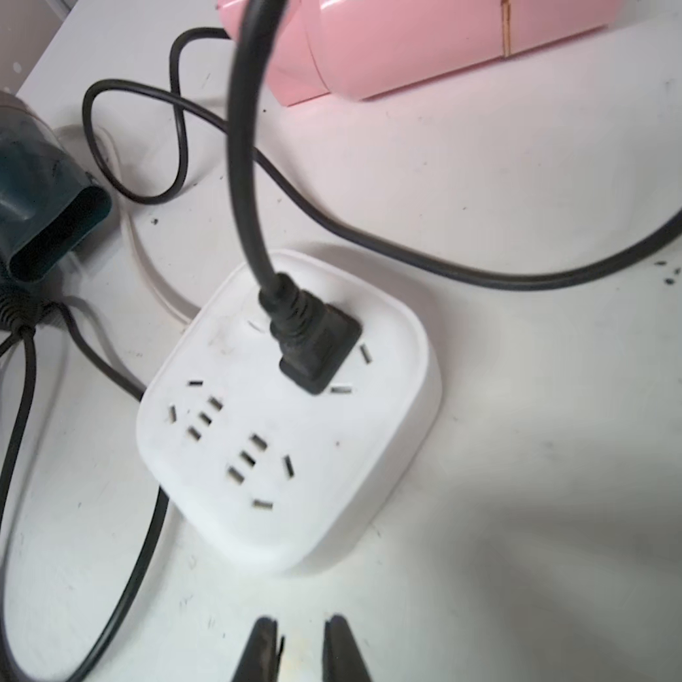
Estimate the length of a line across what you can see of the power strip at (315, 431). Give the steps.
True span ≈ 9.9 cm
Endpoints: (182, 338), (394, 486)
Span in pixels = sqrt((394 - 182)^2 + (486 - 338)^2) = 259 px
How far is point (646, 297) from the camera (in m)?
0.140
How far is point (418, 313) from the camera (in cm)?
17.2
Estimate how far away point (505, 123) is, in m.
0.187
